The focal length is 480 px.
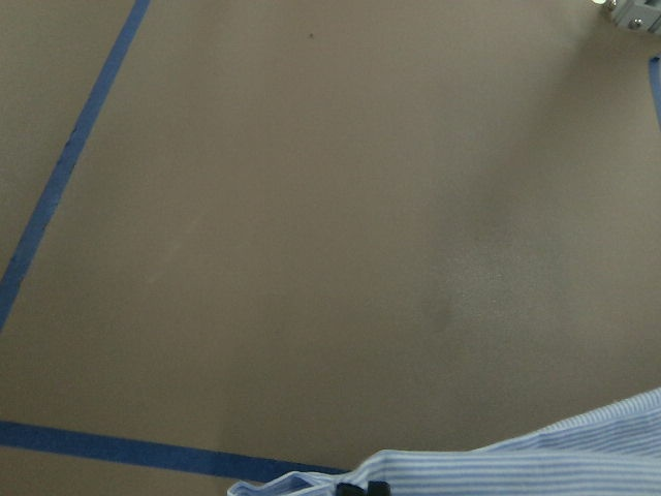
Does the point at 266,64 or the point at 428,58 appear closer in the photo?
the point at 266,64

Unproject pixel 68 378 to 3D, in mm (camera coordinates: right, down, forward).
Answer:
(-123, 60, 224)

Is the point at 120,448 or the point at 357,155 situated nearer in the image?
the point at 120,448

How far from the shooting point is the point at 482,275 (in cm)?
28.3

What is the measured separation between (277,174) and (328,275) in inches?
2.84

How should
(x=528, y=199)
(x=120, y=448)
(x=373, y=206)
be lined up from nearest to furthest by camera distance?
(x=120, y=448) → (x=373, y=206) → (x=528, y=199)

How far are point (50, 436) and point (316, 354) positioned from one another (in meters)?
0.126

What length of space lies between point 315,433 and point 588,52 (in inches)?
14.47

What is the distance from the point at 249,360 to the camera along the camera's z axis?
24.0 cm

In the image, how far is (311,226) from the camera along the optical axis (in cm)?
28.0

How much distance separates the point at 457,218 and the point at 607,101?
0.584 feet

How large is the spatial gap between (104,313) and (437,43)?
29.9 centimetres

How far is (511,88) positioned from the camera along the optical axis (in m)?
0.358

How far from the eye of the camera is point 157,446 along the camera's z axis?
0.712 feet

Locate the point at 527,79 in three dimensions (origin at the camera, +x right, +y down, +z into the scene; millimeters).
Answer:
(149, -131, 365)

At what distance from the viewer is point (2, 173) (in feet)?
0.868

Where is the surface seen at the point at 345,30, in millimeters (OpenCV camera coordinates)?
(11, -164, 357)

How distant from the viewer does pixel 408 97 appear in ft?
1.108

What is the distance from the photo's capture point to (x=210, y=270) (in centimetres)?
25.9

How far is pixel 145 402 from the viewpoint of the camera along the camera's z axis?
8.82 inches

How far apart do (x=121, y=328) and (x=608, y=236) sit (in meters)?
0.297

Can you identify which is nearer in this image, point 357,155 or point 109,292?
point 109,292

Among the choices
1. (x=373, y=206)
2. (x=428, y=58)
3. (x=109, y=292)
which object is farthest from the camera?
(x=428, y=58)
